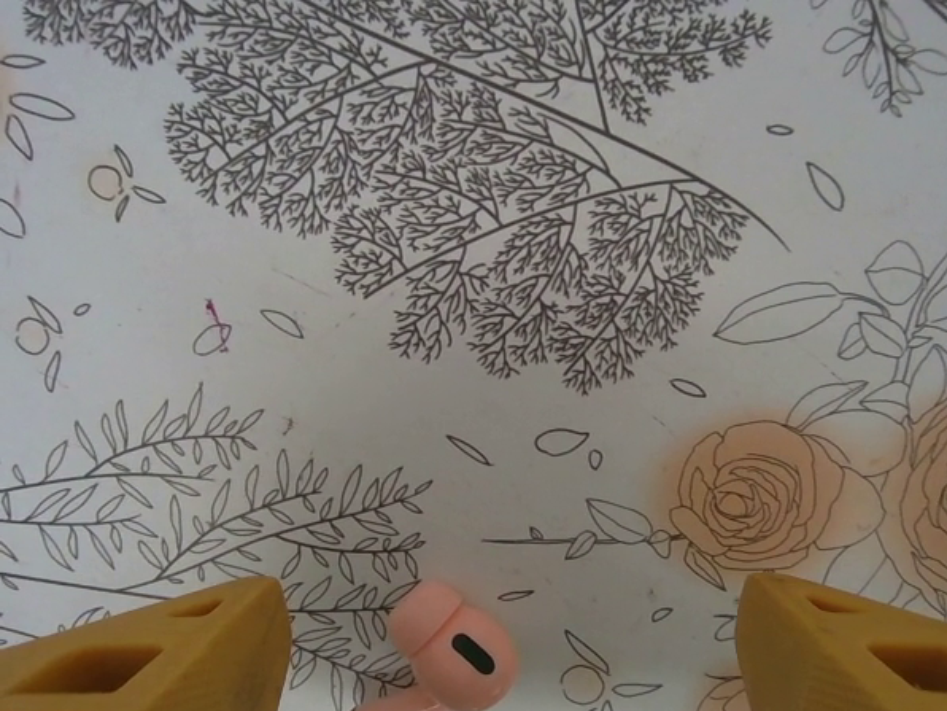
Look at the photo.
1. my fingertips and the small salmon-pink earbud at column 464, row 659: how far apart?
1.2 cm
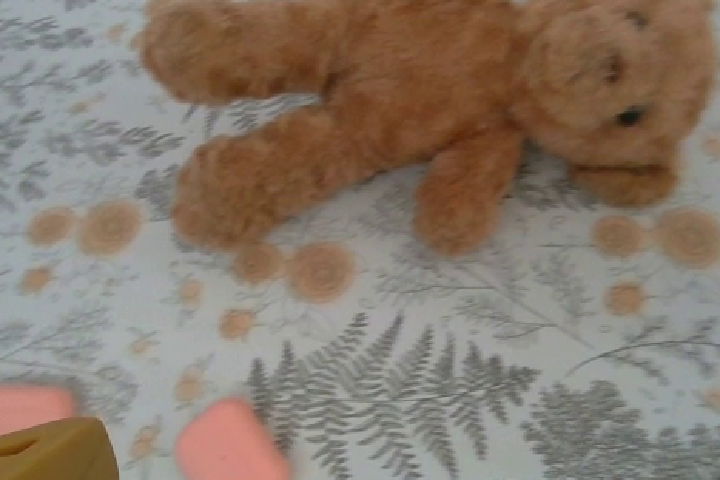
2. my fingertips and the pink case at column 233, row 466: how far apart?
23.7 cm
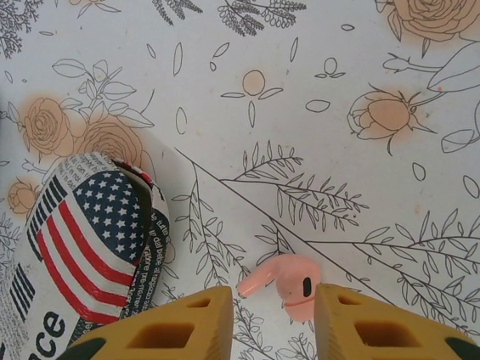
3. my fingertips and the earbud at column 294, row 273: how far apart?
2.3 cm
